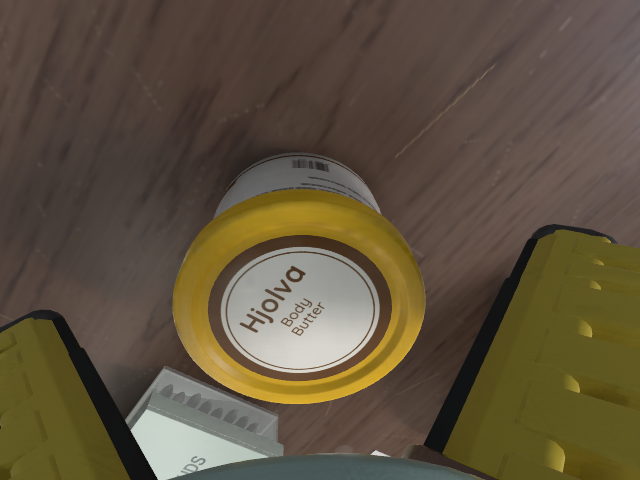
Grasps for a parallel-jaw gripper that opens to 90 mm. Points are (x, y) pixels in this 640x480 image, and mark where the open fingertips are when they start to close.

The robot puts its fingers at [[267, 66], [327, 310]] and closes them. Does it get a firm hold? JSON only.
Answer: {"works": false, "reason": "finger_hits_object"}

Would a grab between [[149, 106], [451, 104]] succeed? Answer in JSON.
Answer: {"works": false, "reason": "slips"}

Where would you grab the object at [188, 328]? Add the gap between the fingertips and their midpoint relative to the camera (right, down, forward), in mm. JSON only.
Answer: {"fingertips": [[163, 260], [431, 252]], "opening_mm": 90, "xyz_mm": [-7, 5, 151]}

